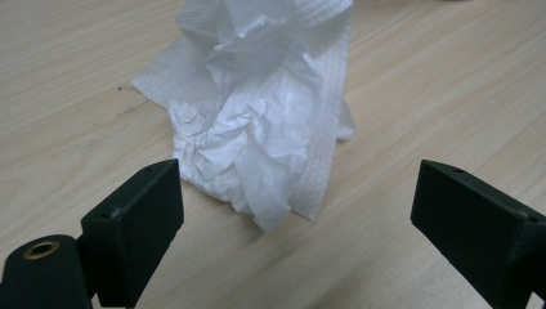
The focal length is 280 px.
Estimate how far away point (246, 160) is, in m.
0.134
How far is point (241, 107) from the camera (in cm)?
13.9
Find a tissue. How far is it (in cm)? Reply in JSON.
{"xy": [258, 110], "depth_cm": 13.8}
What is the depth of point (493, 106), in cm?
17.4
